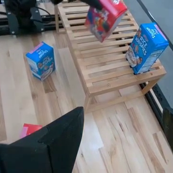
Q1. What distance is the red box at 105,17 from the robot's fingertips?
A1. My estimate: 313 mm.

